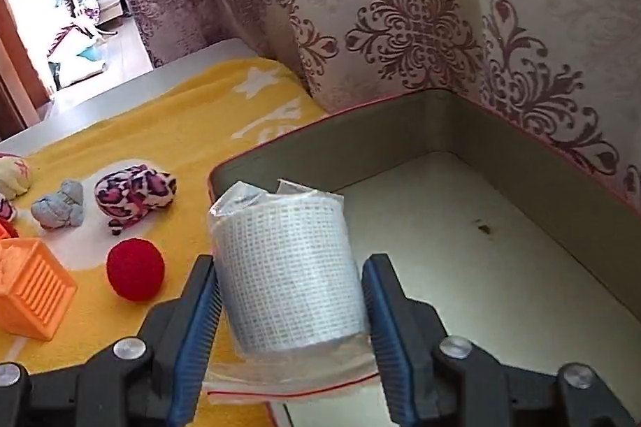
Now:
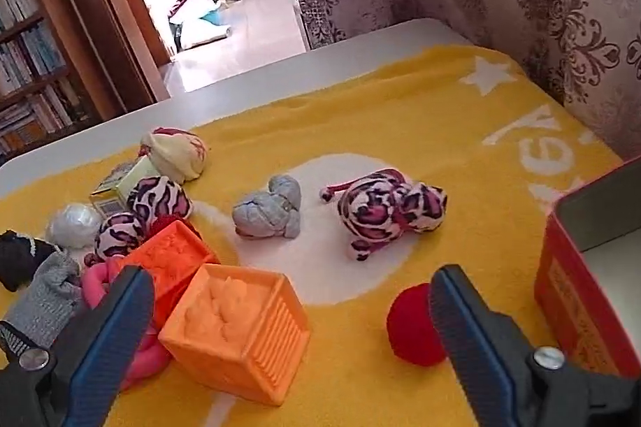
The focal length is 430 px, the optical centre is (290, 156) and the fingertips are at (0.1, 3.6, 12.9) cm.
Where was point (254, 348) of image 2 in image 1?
[17, 287]
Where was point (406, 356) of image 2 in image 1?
[122, 294]
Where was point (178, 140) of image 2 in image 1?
[5, 162]
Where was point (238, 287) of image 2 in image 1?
[15, 251]
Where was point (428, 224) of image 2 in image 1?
[157, 201]
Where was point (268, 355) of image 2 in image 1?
[32, 296]
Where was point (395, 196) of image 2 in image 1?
[129, 181]
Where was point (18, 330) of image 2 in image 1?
out of view
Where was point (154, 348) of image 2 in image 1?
out of view
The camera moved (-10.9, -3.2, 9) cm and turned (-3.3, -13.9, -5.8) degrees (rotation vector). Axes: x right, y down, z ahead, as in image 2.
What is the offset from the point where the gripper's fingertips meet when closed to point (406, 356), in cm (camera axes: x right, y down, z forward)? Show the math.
Same point in image 1: (122, 294)
Lens distortion: too large to triangulate
Depth by eye ≈ 18.6 cm
Right of the camera ≈ 5.6 cm
Down from the camera ≈ 9.7 cm
From the fingertips = (right, down, depth) − fingertips = (5.6, 9.7, 18.6) − (0.1, 3.6, 12.9) = (5.5, 6.1, 5.7) cm
Would the fingertips close on that exact spot? no
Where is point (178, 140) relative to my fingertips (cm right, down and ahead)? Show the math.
Same point in image 1: (5, 162)
Lens distortion: too large to triangulate
Depth by eye ≈ 37.4 cm
Right of the camera ≈ -10.0 cm
Down from the camera ≈ -1.4 cm
From the fingertips = (right, down, depth) − fingertips = (-10.0, -1.4, 37.4) − (0.1, 3.6, 12.9) = (-10.1, -5.0, 24.5) cm
Would the fingertips close on that exact spot? no
